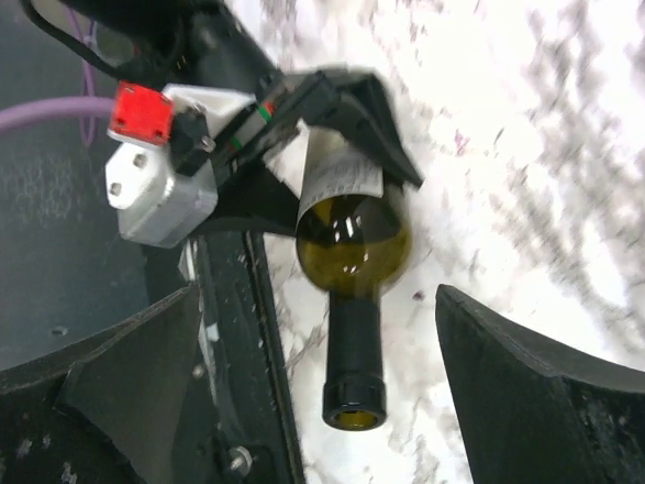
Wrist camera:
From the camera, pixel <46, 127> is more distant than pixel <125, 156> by 14.8 inches.
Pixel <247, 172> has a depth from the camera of 11.2 inches.
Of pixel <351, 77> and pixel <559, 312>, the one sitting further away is pixel <559, 312>.
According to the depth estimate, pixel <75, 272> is 20.2 inches from the camera.
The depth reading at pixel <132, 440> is 3.9 inches.
